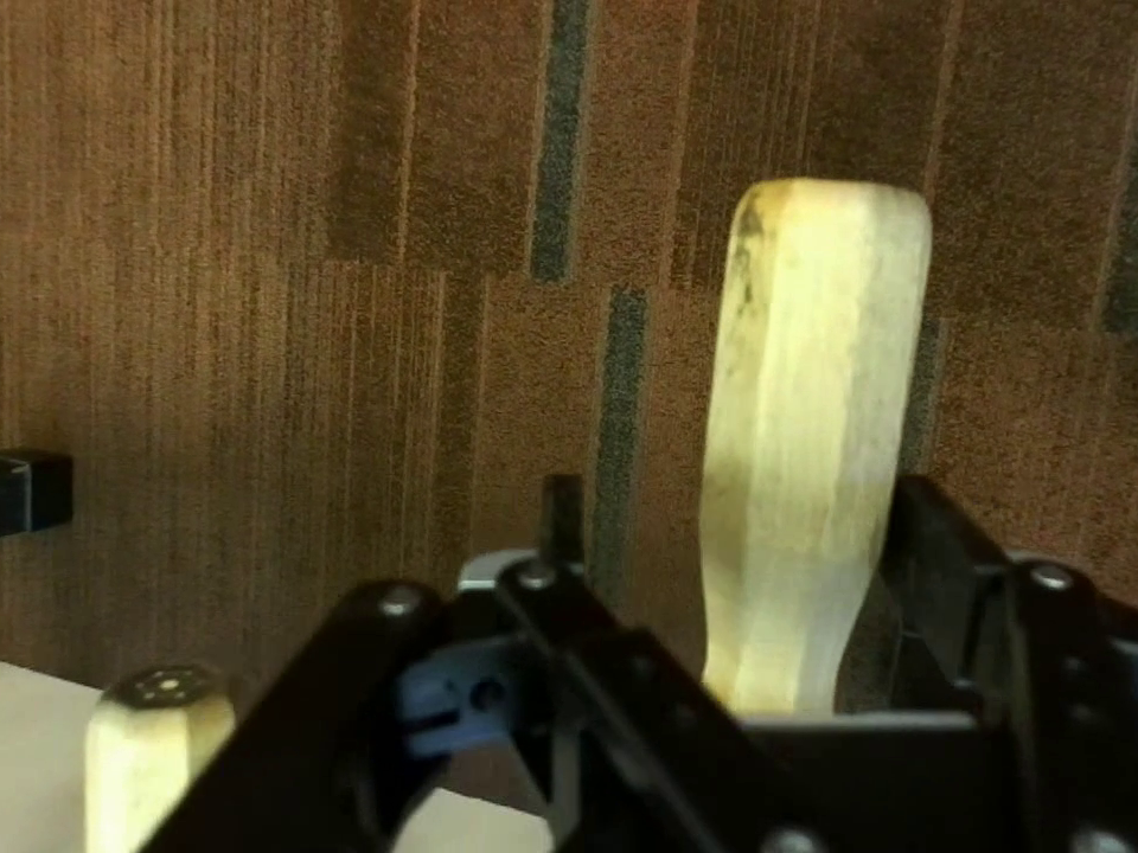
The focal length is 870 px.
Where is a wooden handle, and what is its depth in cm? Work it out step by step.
Location: (826, 270)
Edges: (707, 436), (896, 460)
Size in the image = √((896 - 707)² + (460 - 436)²) = 191 px
Real size ≈ 3.4 cm
Distance from the camera = focal length · real size / size in the image = 870 · 3.4 / 191 = 15.5 cm
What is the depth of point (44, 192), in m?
1.30
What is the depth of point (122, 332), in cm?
128.8
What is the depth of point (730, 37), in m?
0.95
